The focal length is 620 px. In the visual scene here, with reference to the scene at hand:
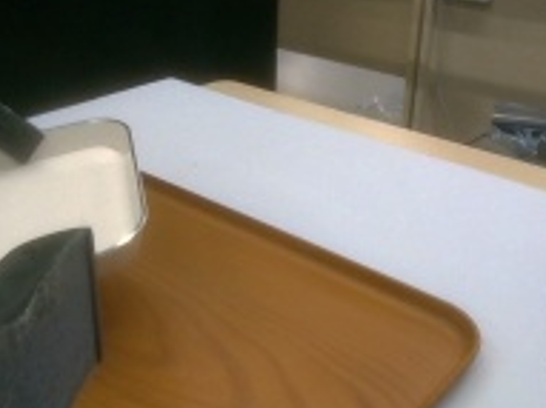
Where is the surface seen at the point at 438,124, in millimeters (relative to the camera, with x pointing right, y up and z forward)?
(439, 211, 1648)

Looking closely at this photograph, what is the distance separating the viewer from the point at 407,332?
0.369m

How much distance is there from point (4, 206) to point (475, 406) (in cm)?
30.0

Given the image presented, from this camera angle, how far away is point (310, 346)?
359mm

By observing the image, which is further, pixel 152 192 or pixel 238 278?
pixel 152 192

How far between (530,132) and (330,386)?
92.33 inches

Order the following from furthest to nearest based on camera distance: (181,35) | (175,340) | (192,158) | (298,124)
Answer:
(181,35)
(298,124)
(192,158)
(175,340)

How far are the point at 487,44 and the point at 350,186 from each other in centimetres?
109.2

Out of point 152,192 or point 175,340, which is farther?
point 152,192

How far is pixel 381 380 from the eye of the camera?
1.096ft

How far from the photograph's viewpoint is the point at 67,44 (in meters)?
1.050

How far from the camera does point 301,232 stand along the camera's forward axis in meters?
0.479

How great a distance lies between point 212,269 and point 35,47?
736 mm

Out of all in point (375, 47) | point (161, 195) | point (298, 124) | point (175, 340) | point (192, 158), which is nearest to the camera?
point (175, 340)

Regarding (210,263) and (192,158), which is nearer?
(210,263)

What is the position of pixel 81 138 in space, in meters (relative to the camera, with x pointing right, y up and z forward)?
(-0.127, 0.044, 0.415)

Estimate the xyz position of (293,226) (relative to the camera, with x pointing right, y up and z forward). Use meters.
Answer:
(0.016, -0.018, 0.488)

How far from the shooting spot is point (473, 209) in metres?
0.512

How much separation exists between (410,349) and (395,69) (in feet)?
4.550

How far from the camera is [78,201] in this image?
0.382m

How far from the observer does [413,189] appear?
1.783 feet

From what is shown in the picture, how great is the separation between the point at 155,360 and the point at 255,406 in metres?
0.067

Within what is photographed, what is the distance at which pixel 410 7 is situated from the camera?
5.122 ft
